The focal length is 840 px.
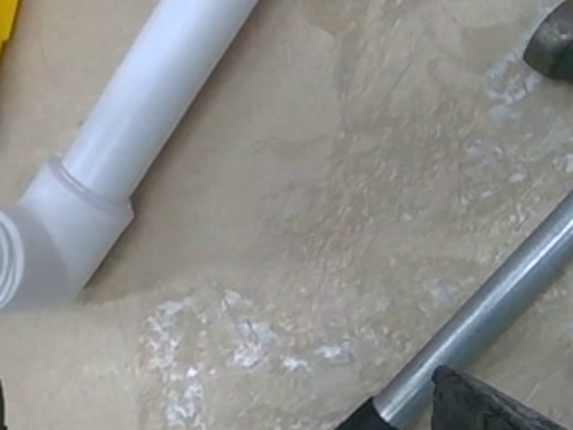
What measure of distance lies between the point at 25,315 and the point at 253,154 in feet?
0.349

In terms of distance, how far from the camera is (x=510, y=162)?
235 mm

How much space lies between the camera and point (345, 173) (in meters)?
0.253

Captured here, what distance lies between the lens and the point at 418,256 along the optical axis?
243 millimetres

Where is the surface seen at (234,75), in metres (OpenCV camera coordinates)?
(-0.017, -0.045, 0.269)

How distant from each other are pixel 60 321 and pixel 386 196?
0.125 m

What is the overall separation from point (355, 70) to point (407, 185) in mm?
39

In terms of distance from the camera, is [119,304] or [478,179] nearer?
[478,179]

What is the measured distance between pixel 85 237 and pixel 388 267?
9.4 centimetres

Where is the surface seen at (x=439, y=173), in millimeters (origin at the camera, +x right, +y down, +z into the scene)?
(43, -12, 242)

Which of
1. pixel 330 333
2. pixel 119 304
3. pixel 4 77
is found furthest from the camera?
pixel 4 77

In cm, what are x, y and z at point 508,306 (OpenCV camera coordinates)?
(5.7, 2.4, 22.0)

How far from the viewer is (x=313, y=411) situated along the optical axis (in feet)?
0.828

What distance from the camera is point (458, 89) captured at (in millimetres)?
241

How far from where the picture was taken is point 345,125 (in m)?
0.254

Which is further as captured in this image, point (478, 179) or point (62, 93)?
point (62, 93)

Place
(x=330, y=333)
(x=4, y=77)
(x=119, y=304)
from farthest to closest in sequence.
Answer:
(x=4, y=77), (x=119, y=304), (x=330, y=333)

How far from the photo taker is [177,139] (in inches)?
10.88

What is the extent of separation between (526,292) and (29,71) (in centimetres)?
19.2

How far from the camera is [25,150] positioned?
30.1 cm

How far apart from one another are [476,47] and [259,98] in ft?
0.222

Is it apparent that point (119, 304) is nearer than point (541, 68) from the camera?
No

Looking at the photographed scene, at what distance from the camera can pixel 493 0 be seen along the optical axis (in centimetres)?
23.9
